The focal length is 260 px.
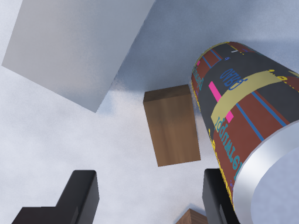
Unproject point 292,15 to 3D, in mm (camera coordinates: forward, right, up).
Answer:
(175, 100, 67)

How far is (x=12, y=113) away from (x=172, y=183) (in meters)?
0.15

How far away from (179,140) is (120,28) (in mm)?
92

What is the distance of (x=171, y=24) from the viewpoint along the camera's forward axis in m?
0.18

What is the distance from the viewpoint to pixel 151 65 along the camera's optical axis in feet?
0.64

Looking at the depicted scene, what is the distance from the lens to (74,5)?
0.14 metres

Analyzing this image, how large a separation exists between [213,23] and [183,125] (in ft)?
0.25

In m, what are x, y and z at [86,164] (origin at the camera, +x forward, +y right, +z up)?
(0.233, -0.057, -0.048)

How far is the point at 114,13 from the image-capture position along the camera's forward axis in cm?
13.9

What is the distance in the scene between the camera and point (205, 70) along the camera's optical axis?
0.15 metres

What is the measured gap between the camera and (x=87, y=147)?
0.739ft

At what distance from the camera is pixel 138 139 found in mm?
220

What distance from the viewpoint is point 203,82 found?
147mm

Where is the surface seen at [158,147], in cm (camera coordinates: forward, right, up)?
(19.6, 0.7, -2.7)

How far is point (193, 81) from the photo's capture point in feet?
0.59
